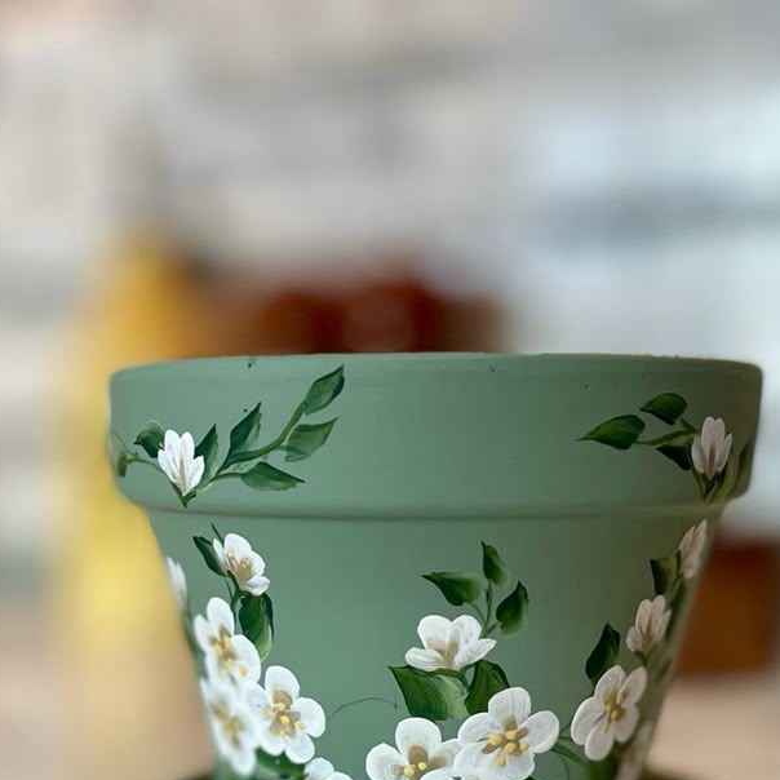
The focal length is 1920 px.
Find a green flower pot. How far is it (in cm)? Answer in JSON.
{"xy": [431, 597], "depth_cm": 42.1}
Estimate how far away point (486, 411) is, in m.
0.405
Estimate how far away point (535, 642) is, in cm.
42.8
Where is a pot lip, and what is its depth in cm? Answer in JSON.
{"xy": [437, 362], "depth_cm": 40.3}
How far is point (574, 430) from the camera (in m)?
0.409
